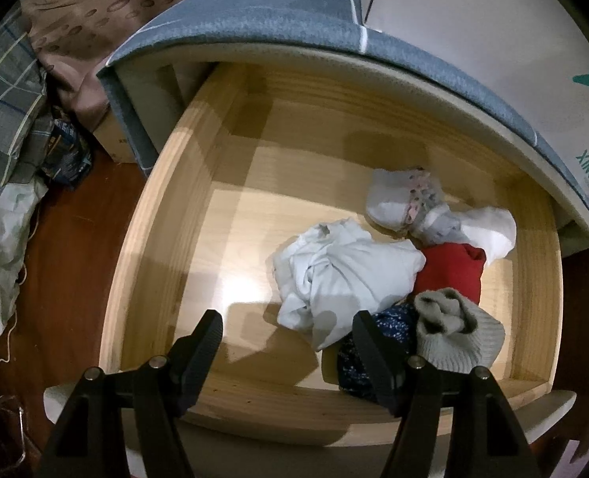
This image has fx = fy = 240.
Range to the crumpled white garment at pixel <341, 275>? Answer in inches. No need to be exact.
6 in
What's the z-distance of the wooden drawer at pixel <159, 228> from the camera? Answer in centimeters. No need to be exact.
13 cm
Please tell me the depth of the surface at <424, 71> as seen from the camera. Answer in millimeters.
82 mm
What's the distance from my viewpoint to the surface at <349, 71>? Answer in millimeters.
90 mm
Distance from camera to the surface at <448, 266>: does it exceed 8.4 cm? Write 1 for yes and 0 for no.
1
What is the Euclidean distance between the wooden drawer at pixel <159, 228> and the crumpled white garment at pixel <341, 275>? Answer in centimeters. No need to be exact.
12 cm
